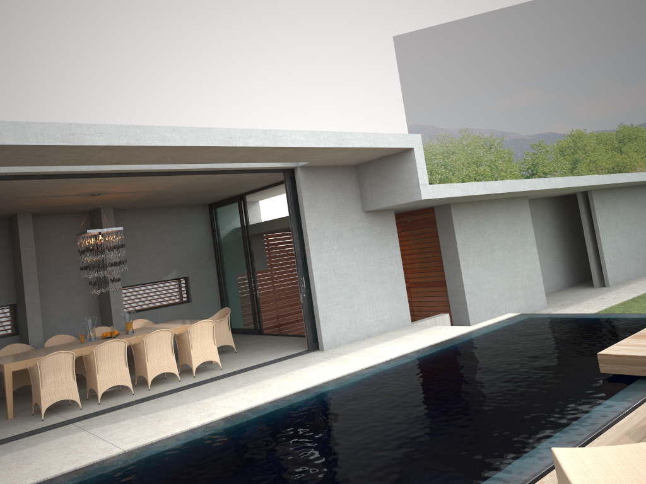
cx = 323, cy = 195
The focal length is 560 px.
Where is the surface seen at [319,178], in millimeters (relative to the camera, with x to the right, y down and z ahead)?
(-64, -317, 10245)

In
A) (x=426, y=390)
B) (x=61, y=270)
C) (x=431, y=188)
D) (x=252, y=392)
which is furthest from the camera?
(x=61, y=270)

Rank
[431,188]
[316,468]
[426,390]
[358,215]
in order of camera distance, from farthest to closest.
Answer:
[358,215] > [431,188] > [426,390] > [316,468]

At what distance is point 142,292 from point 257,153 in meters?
6.35

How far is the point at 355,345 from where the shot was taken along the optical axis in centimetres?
976

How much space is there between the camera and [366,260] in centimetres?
1065

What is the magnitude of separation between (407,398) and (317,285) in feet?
12.6

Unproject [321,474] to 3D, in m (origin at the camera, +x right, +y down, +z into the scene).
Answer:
(-0.01, 2.22, 4.43)

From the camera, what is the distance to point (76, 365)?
9784 millimetres

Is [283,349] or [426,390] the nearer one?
[426,390]

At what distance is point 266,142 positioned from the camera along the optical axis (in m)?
7.76

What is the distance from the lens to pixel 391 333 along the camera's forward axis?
1045 cm

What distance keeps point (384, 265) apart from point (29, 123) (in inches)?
275

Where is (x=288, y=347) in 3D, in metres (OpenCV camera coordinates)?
(-0.64, 2.84, 10.40)

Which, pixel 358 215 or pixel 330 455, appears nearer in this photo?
pixel 330 455

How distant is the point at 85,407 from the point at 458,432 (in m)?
5.50

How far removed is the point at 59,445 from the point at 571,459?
17.9 ft

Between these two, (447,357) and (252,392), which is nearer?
(252,392)

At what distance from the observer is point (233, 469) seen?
481 centimetres

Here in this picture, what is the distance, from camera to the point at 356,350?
9349 mm

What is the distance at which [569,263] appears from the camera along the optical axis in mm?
18484

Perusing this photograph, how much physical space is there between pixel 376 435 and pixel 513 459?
136 cm

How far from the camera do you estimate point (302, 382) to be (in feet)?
24.9
